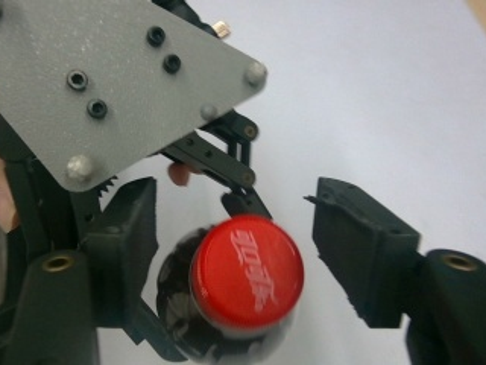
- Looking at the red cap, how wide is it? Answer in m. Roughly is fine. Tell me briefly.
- Around 0.03 m, I'd say.
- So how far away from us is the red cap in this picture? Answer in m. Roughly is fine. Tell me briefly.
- About 0.08 m.
